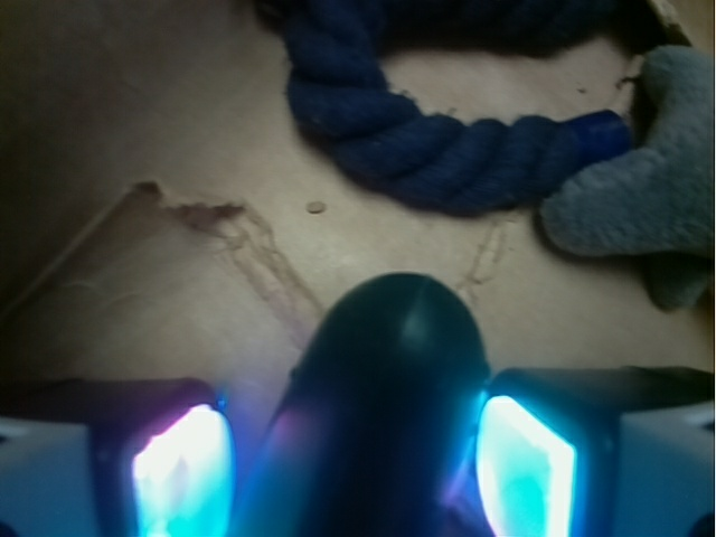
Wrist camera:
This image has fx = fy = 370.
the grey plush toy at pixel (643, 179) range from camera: 0.06 m
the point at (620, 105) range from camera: 0.08 m
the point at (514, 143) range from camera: 0.06 m
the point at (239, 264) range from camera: 0.06 m
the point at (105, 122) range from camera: 0.06 m
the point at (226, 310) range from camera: 0.06 m
